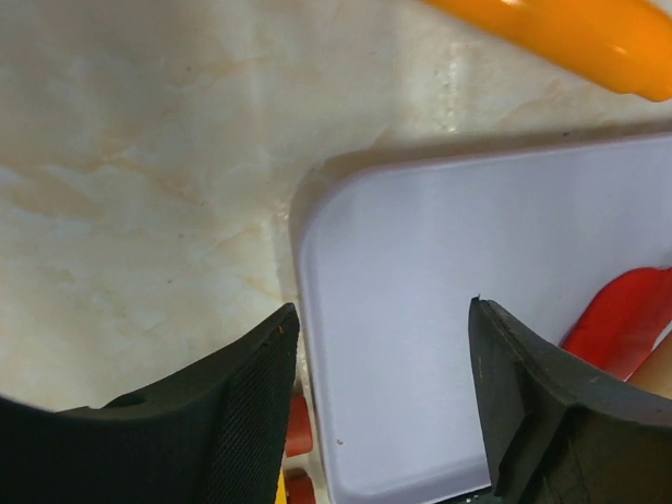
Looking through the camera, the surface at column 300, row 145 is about 0.175 m away.
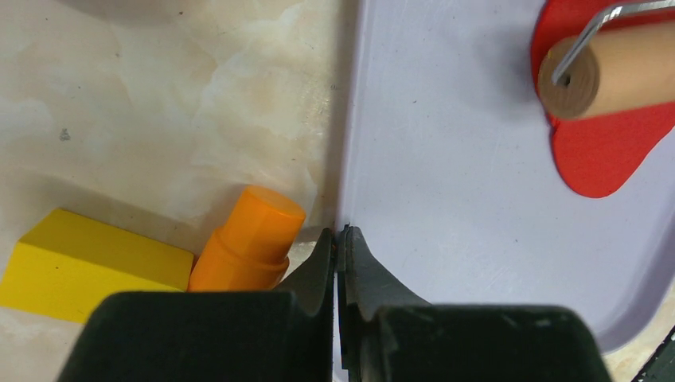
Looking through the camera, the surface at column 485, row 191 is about 0.166 m away.
